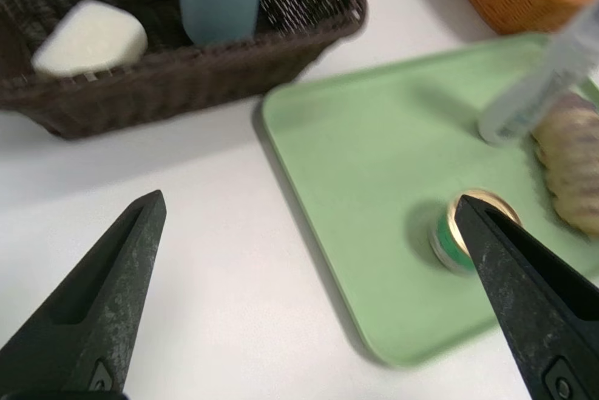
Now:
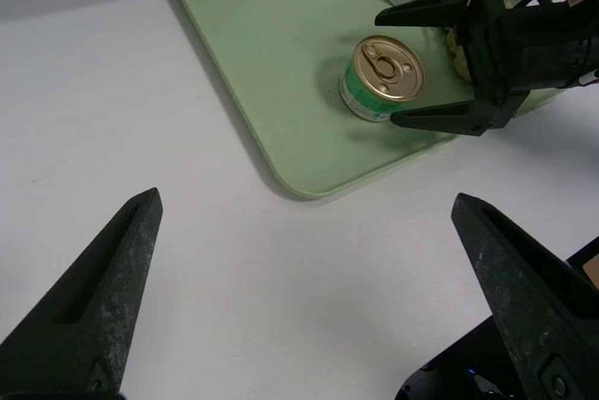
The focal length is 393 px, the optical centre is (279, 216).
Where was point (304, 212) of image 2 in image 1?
[392, 380]
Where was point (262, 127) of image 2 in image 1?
[350, 283]
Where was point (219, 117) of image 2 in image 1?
[308, 272]
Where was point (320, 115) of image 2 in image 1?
[409, 268]
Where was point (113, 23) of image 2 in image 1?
[212, 175]
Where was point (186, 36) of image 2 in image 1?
[278, 185]
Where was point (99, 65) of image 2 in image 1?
[198, 219]
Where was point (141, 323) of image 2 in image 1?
out of view
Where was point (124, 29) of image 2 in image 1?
[222, 181]
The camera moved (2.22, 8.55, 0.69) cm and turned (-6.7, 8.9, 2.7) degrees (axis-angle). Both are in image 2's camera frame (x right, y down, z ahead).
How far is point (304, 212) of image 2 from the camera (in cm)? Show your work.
Match in image 1: (392, 380)
Lens distortion: small
With the camera's turn undone = (392, 380) rotated by (6.7, -8.9, -2.7) degrees = (331, 320)
Parallax in y = 320 - 212 = 108 px
Pixels from centre = 320 - 216 = 104 px
Depth = (focal length * move down - pixels from centre * move ahead) / parallax = (393 * 8.55 - 104 * 0.69) / 108 = (3360.15 - 71.76) / 108 = 3288.39 / 108 = 30.4 cm
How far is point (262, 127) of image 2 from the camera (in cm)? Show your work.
Match in image 1: (350, 283)
Lens distortion: small
With the camera's turn undone = (350, 283) rotated by (6.7, -8.9, -2.7) degrees = (290, 234)
Parallax in y = 234 - 127 = 107 px
Pixels from centre = 234 - 216 = 18 px
Depth = (focal length * move down - pixels from centre * move ahead) / parallax = (393 * 8.55 - 18 * 0.69) / 107 = (3360.15 - 12.42) / 107 = 3347.73 / 107 = 31.3 cm
